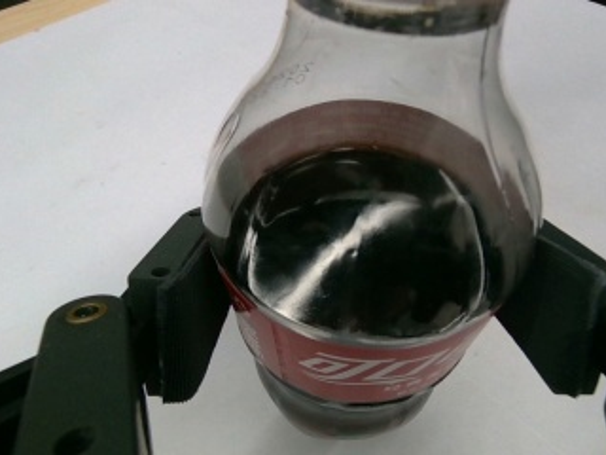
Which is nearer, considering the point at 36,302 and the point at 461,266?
the point at 461,266

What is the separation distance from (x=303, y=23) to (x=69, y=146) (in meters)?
0.258

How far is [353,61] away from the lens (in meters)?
0.063

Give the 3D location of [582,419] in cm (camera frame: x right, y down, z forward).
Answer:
(12.2, 8.4, 17.1)

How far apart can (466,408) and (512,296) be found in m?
0.106

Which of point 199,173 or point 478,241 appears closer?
point 478,241

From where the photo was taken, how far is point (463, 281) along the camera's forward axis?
71mm

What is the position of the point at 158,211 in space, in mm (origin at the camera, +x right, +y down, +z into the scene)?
(-82, -9, 241)

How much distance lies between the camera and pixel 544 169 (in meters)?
0.258

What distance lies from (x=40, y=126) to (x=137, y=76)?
0.074 meters

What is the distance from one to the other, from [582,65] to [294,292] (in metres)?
0.372

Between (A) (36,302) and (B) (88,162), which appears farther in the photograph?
(B) (88,162)

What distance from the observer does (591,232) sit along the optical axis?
8.98 inches

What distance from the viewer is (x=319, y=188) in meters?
0.072

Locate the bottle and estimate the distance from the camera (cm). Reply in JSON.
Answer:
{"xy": [372, 237], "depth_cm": 7.0}

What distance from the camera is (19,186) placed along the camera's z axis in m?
0.252

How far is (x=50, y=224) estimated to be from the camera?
236mm

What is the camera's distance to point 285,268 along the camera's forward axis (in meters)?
0.073
